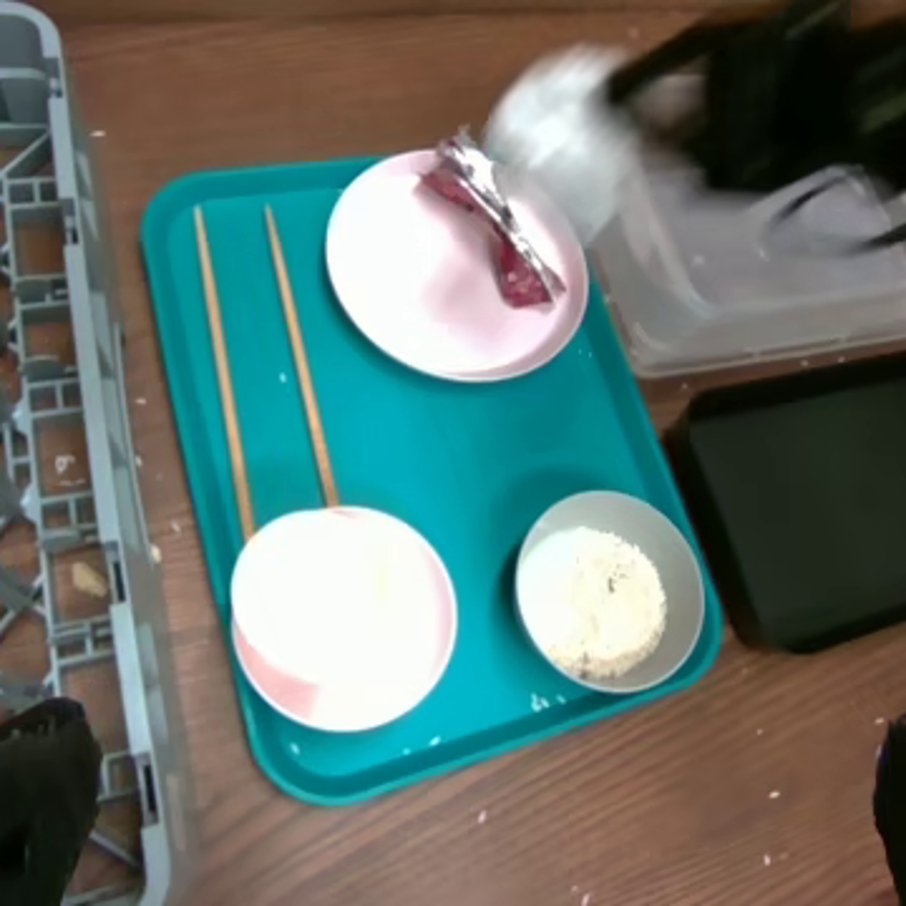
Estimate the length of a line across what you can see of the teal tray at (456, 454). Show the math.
True span ≈ 30.6 cm
Edge pixels: (197, 513), (627, 370)
Span in pixels = sqrt((627 - 197)^2 + (513 - 370)^2) = 453 px
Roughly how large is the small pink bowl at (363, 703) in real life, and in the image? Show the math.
True span ≈ 11.7 cm
Edge pixels: (344, 507), (344, 731)
Span in pixels = 731 - 507 = 224 px
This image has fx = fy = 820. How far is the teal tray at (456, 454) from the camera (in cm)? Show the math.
Distance from the camera = focal length * true span / span in pixels = 820 * 30.6 / 453 = 55.4 cm
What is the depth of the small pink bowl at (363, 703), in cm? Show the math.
Distance from the camera = focal length * true span / span in pixels = 820 * 11.7 / 224 = 42.8 cm
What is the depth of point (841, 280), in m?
0.68
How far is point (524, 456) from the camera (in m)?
0.55
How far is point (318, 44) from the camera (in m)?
0.64
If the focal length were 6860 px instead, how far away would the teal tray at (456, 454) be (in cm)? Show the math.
Distance from the camera = focal length * true span / span in pixels = 6860 * 30.6 / 453 = 463.4 cm
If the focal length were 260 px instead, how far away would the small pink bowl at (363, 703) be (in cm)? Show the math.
Distance from the camera = focal length * true span / span in pixels = 260 * 11.7 / 224 = 13.6 cm
